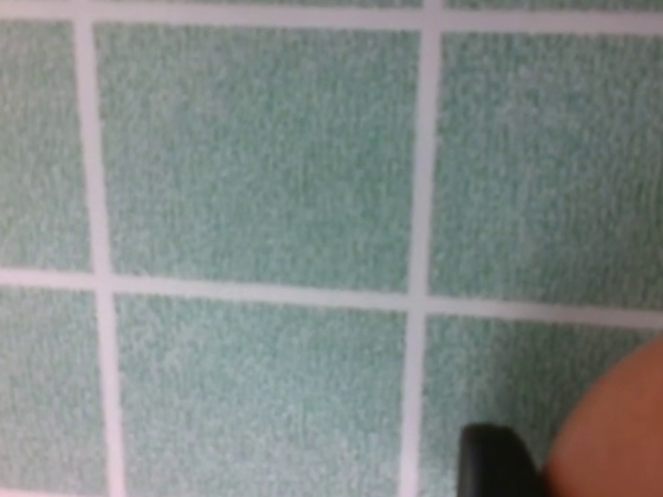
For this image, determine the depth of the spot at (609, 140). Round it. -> 5 inches from the camera.
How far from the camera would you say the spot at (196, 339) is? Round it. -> Estimated at 5 inches.
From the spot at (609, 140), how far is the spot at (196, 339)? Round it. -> Around 3 inches, point to point.
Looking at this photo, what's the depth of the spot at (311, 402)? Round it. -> That's 5 inches.
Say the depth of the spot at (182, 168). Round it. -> The spot at (182, 168) sits about 5 inches away.
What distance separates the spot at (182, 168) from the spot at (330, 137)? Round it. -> It comes to 1 inch.
